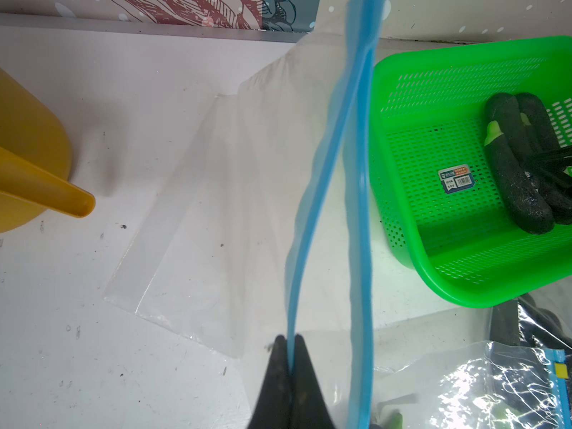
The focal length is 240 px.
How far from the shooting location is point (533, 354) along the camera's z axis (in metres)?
0.257

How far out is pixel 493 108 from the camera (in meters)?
0.363

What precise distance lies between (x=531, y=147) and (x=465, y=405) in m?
0.352

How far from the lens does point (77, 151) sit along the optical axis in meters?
0.292

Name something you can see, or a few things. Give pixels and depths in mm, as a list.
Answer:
- empty zip-top bag [206, 230]: 296 mm

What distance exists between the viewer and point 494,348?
0.910ft

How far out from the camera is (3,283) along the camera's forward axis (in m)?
0.255

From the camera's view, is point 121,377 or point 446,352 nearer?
point 121,377

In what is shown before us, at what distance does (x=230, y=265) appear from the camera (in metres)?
0.292

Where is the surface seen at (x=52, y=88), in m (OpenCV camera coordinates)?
(-0.296, -0.150, 0.303)

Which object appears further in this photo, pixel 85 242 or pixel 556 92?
pixel 556 92

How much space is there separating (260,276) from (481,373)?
0.291 meters

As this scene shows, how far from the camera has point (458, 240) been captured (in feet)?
1.119

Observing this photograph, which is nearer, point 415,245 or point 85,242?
point 415,245

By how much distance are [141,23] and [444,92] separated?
45.3 centimetres

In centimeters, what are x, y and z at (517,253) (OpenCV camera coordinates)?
(29.0, 4.6, 30.1)

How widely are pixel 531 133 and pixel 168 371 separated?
0.577 metres

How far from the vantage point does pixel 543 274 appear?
0.246 meters
